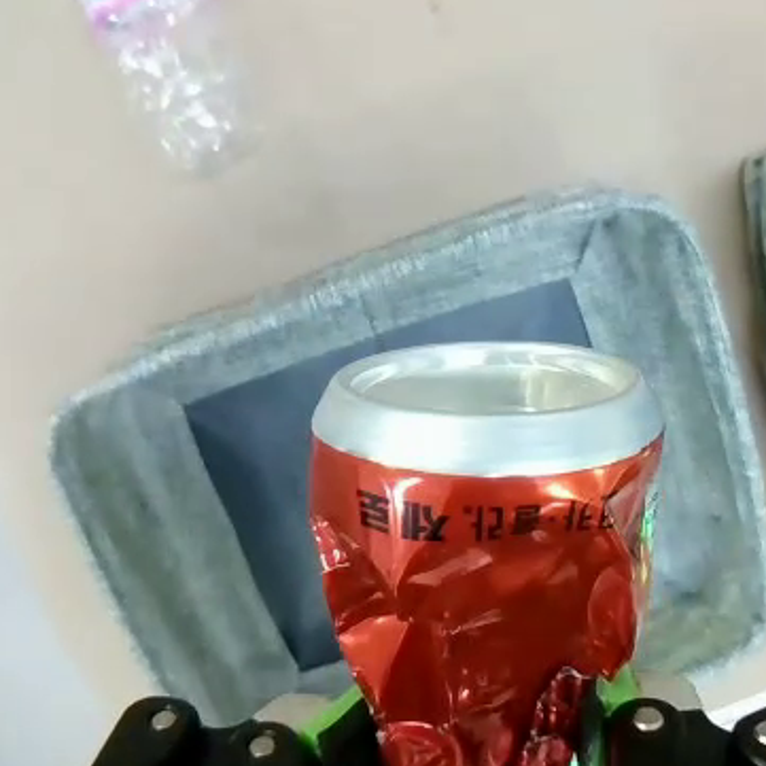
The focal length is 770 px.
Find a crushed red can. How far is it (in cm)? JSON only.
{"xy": [484, 474], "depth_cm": 9.9}
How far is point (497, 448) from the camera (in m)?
0.099
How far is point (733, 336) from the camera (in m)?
0.384
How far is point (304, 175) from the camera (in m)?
0.353
